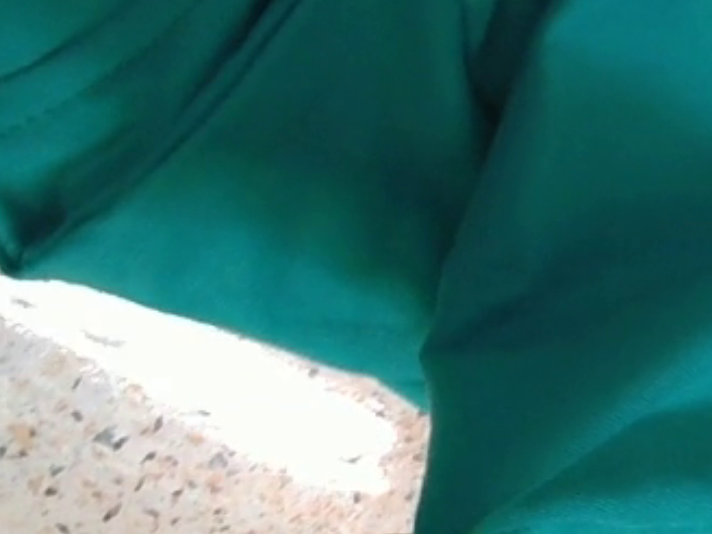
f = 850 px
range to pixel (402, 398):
6.5 inches.
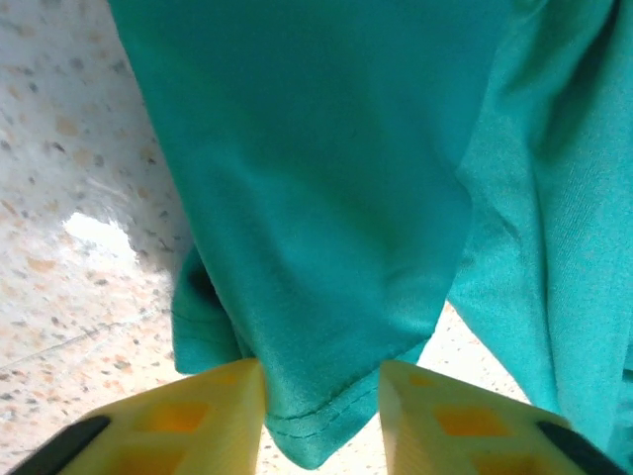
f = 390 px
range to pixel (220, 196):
3.3 inches.
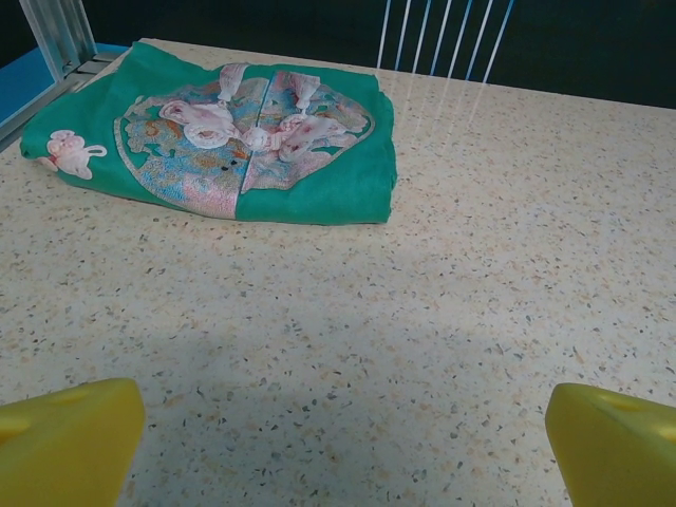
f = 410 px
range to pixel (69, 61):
16.4 inches.
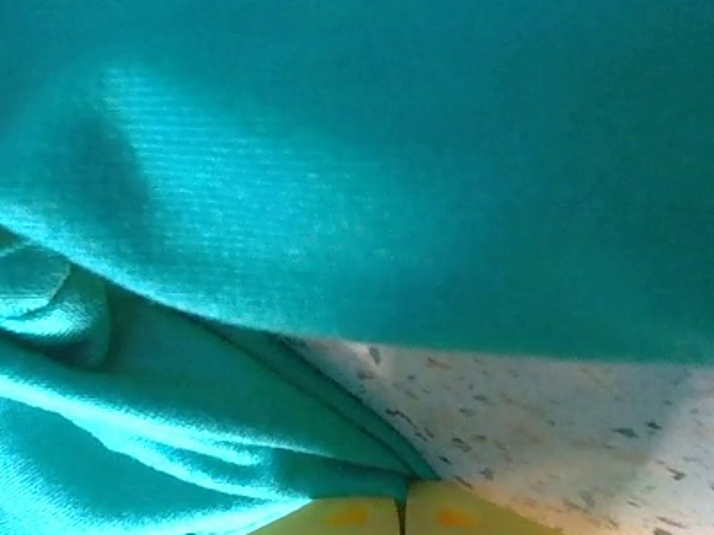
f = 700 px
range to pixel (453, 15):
2.0 inches.
